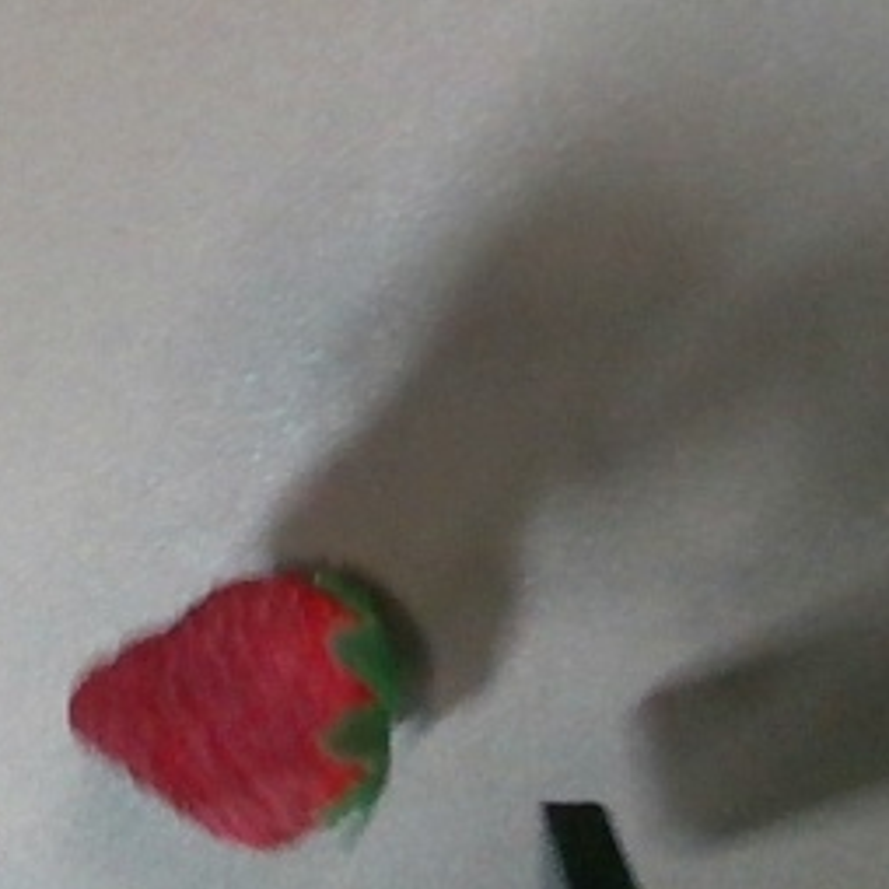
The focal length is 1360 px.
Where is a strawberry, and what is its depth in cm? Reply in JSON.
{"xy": [253, 712], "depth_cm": 16.0}
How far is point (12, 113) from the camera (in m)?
0.166
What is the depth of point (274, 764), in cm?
16.1
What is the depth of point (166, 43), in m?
0.153
